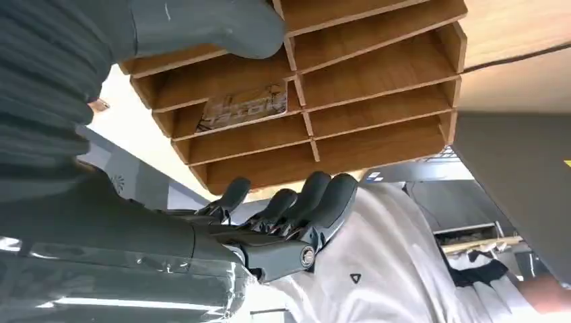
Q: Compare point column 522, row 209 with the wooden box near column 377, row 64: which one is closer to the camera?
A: the wooden box near column 377, row 64
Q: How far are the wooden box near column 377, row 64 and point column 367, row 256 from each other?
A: 58.7 cm
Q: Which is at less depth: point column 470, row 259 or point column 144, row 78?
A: point column 144, row 78
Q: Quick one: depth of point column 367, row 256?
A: 69.0 cm
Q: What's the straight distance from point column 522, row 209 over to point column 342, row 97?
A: 25.0 cm
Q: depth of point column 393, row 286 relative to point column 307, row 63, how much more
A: 47.6 cm
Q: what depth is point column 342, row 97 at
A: 19.0 cm
